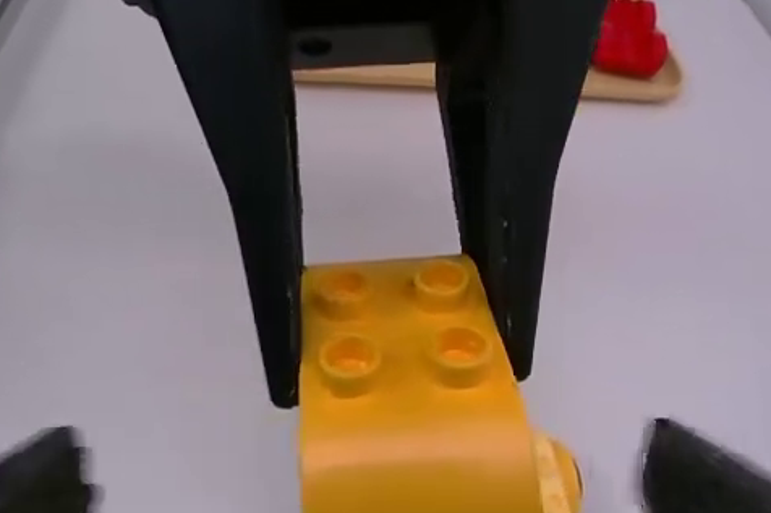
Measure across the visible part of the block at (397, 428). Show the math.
True size ≈ 3.2 cm
Edges: (300, 436), (527, 418)
Apparent size = √((527 - 300)² + (436 - 418)²) = 228 px
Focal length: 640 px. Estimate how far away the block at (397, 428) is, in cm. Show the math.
Distance = focal length · true size / apparent size = 640 · 3.2 / 228 = 9.0 cm
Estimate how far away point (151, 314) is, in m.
0.346
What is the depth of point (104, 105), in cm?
44.8
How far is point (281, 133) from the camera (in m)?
0.090
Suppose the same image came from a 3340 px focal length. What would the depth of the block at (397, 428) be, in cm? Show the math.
Distance = focal length · true size / apparent size = 3340 · 3.2 / 228 = 46.9 cm
